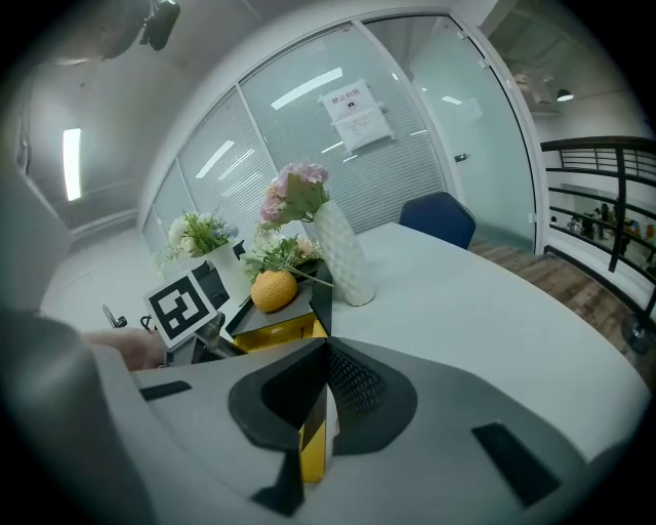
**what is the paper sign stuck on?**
the glass wall

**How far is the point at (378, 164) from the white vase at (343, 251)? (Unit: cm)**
about 94.9 cm

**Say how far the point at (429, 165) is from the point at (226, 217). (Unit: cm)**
about 177.2 cm

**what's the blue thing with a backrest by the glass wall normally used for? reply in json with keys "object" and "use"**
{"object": "chair", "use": "sitting on"}

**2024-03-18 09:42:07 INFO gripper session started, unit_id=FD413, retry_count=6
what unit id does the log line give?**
the unit id in the log line is FD413.

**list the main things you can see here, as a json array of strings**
["table", "vases", "flowers", "round orange object", "black and white square marker", "blue chair", "glass wall", "paper sign", "black railing", "ceiling lights"]

